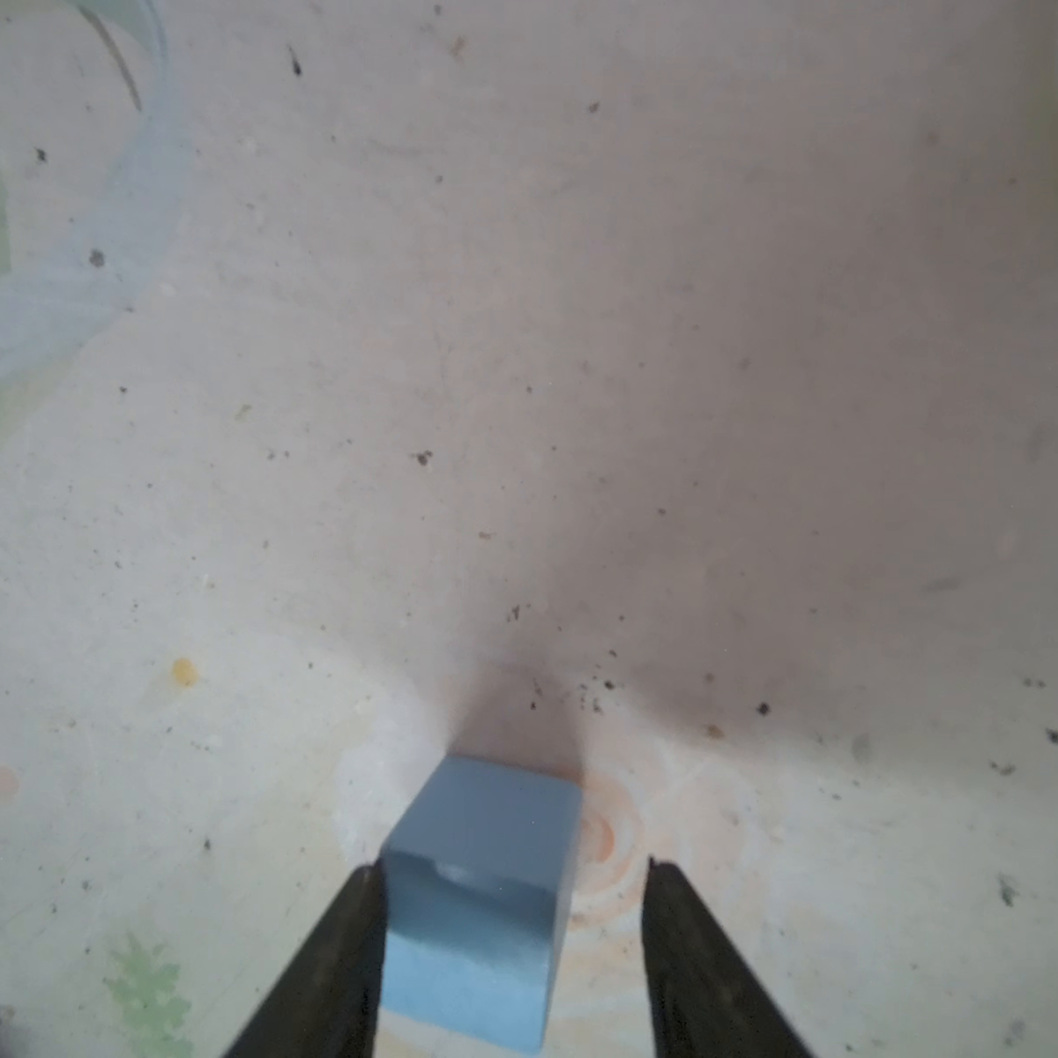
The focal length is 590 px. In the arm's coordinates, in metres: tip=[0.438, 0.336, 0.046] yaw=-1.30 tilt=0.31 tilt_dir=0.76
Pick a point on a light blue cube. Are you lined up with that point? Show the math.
Light blue cube: at (476, 857)
Spot straight below the gripper: (510, 898)
Error right in the image ≈ -0.005 m
Error up in the image ≈ 0.007 m
Image right, in the arm's axes = (cos(yaw), sin(yaw)) = (cos(-1.30), sin(-1.30)) = (0.267, -0.964)
Image up, in the arm's axes = (-sin(yaw), cos(yaw)) = (0.964, 0.267)
Move = error right × image right + error up × image up = -0.005 × (0.267, -0.964) + 0.007 × (0.964, 0.267) = (0.005, 0.007) m
New position = tip + move = (0.438, 0.336) + (0.005, 0.007) = (0.443, 0.343) m
Length of the move = √(0.005² + 0.007²) = 0.009 m
Lined up (within 0.02 m)? 0.009 < 0.02, so yes
